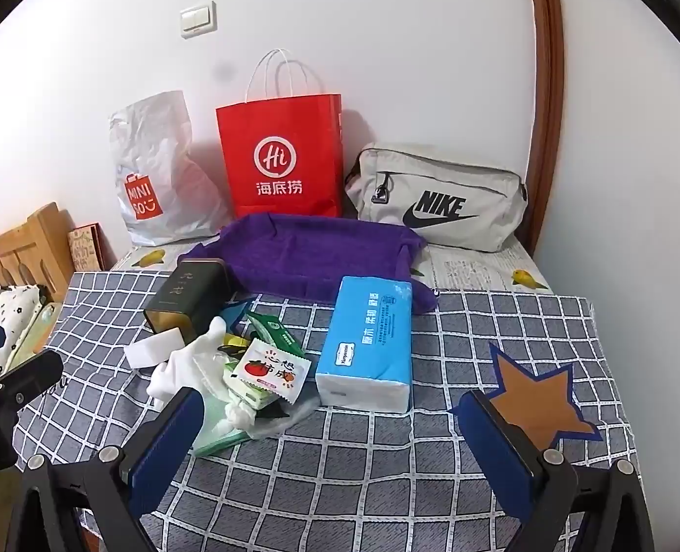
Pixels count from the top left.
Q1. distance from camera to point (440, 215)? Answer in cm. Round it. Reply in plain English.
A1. From the lens, point (440, 215) is about 53 centimetres away.

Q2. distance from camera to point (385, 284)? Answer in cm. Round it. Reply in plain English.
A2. From the lens, point (385, 284) is about 36 centimetres away.

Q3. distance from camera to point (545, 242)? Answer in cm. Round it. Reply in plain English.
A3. From the lens, point (545, 242) is about 65 centimetres away.

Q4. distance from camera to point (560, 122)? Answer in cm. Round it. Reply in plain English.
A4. From the lens, point (560, 122) is about 50 centimetres away.

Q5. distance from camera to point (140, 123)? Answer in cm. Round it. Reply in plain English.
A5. From the lens, point (140, 123) is about 42 centimetres away.

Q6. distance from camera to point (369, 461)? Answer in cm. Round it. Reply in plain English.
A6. From the lens, point (369, 461) is about 24 centimetres away.

